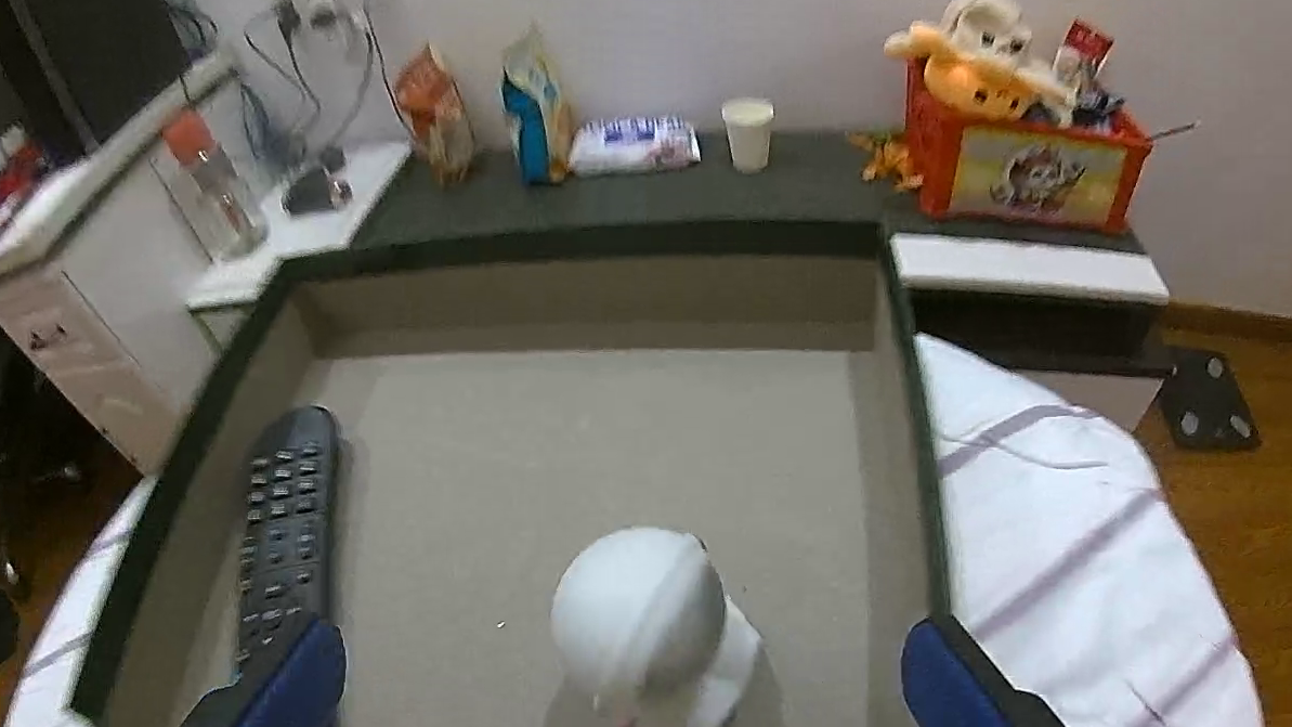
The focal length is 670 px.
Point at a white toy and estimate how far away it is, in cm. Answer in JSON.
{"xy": [652, 639], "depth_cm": 15.0}
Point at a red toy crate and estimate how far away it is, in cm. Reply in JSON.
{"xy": [1007, 170], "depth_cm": 72.1}
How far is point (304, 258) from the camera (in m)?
0.294
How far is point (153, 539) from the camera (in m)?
0.218
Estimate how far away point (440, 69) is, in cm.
93.5
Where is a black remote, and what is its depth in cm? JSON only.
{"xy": [297, 454], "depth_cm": 26.4}
